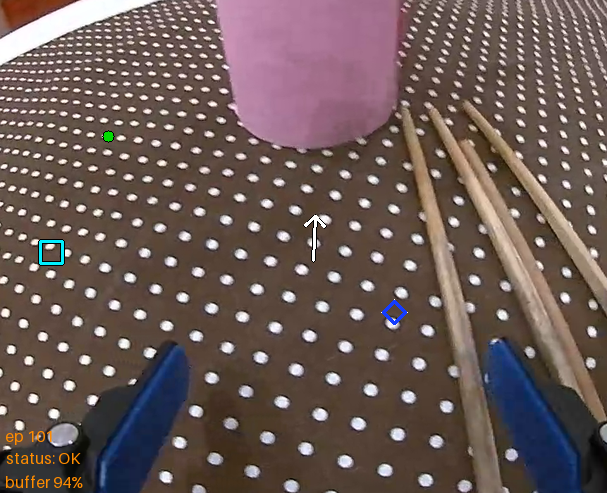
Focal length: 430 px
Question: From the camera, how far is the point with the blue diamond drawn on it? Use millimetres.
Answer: 140

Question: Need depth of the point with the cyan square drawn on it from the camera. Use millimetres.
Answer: 164

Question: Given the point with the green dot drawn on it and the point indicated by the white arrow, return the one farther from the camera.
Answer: point with the green dot drawn on it

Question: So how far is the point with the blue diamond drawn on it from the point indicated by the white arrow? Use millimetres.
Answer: 49

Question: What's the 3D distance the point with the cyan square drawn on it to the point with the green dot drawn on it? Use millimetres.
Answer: 76

